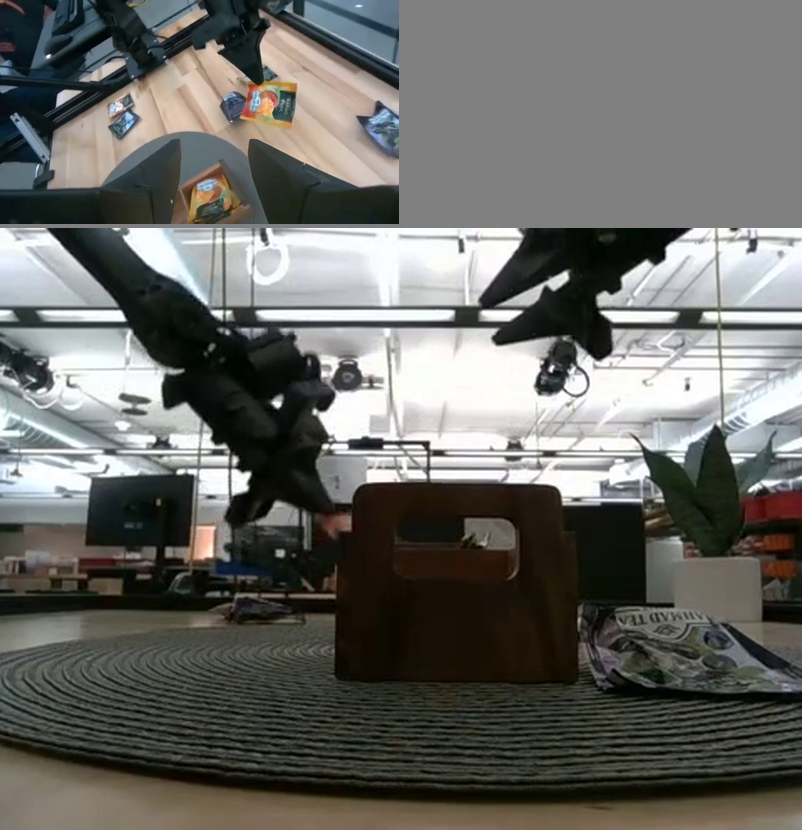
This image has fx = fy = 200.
> With 10 cm more along my pointing direction, would I still be short of the orange tea sachet seen at column 269, row 103? Reply YES or NO.
YES
> does the gripper need to shift left to line up with the orange tea sachet seen at column 269, row 103
Reply YES or NO.
NO
